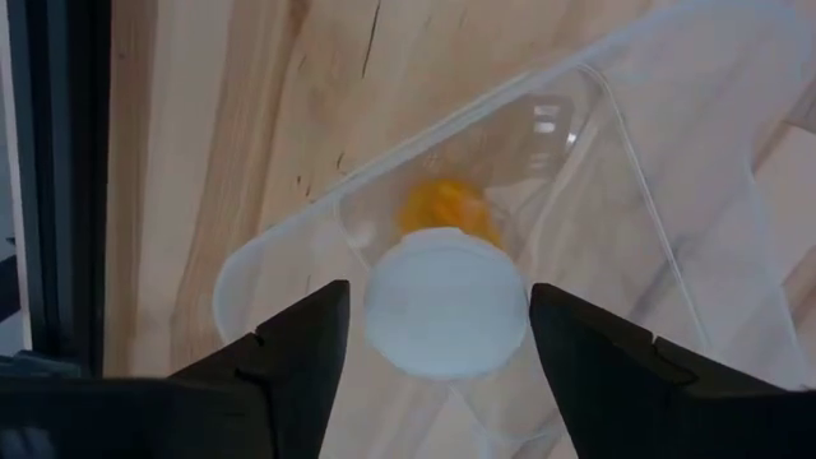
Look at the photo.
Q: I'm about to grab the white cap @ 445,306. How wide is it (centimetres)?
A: 4.0 cm
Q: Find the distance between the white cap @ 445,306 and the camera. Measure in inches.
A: 3.9 in
